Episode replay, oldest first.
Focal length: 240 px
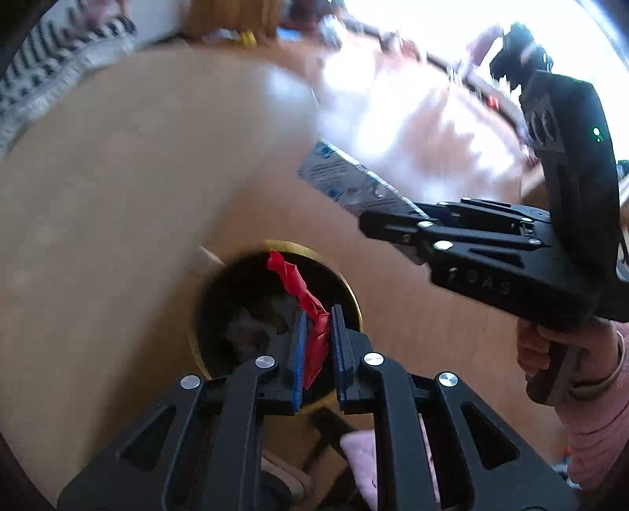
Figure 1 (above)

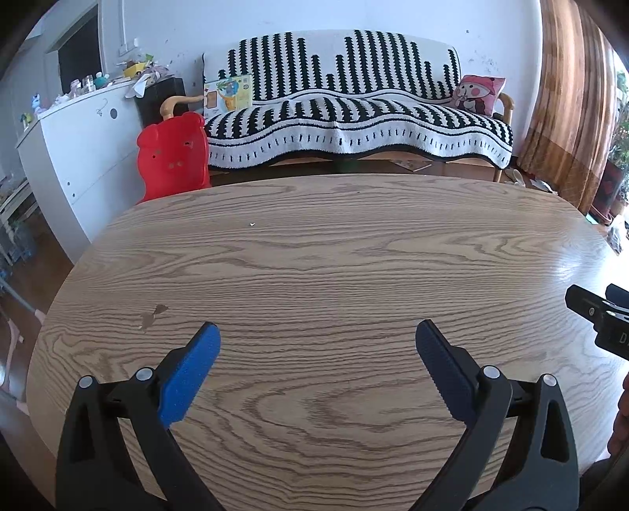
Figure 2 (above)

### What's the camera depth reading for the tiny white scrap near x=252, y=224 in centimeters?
31.7

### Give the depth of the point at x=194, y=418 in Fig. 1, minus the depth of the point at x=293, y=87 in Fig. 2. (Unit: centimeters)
-101.8

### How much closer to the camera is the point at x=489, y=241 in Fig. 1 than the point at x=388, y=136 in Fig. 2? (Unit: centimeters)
71.4

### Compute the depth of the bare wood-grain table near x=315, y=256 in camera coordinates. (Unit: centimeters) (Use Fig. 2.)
26.7

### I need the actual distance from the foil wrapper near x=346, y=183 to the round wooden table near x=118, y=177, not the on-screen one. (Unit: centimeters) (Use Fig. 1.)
17.6

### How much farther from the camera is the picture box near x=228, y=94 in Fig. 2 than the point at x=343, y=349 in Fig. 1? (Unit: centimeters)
95.8

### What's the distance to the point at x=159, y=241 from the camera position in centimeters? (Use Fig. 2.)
31.0

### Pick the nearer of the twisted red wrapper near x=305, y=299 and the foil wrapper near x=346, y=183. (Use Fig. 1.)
twisted red wrapper

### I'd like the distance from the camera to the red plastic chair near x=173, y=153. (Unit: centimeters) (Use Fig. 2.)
74.7

